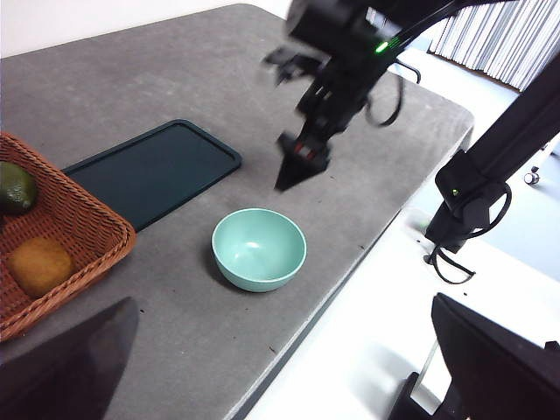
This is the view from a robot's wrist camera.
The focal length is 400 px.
[request] Along the tool's pointing axis, how far past the tip is the orange-brown fruit near (39, 266)? Report lengths in inches.
[reply] 10.6
[request] Could you work out how far sideways the hand has to go to line up with the orange-brown fruit near (39, 266)? Report lengths in inches.
[reply] 10.3 to the left
